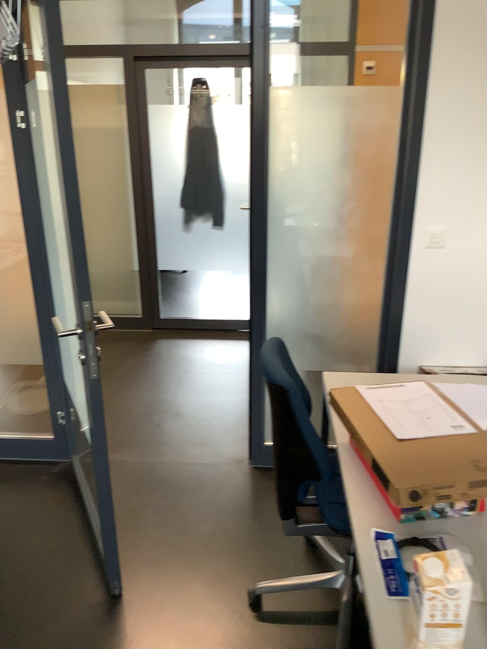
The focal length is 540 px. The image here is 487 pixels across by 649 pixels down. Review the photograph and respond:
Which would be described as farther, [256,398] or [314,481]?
[256,398]

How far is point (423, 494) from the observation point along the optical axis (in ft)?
3.93

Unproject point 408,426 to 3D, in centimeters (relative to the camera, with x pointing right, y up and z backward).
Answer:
(42, -28, -137)

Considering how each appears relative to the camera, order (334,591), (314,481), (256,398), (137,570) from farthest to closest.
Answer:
(256,398)
(137,570)
(334,591)
(314,481)

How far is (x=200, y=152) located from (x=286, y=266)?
2007mm

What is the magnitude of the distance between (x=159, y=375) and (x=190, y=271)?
1053 mm

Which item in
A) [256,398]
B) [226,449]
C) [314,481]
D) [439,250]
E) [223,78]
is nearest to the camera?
[314,481]

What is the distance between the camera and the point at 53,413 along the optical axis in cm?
267

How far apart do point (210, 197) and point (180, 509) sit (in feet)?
8.32

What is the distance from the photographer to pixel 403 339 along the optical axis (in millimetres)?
2355

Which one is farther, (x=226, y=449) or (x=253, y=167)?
(x=226, y=449)

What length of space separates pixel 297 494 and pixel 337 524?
0.57 ft

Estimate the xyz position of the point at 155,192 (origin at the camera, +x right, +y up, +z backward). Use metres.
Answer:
(-0.68, 0.96, -4.14)

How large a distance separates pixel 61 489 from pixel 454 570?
6.78ft

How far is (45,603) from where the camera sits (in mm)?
1898

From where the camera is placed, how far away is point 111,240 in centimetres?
440

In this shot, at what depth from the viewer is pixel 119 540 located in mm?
2191

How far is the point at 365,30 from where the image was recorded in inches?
147

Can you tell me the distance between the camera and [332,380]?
1786mm

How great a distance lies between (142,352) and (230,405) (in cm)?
106

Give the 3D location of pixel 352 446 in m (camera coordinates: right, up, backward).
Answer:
(0.30, -0.35, -1.45)

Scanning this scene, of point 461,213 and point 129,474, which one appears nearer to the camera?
point 461,213

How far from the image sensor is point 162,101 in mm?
3955
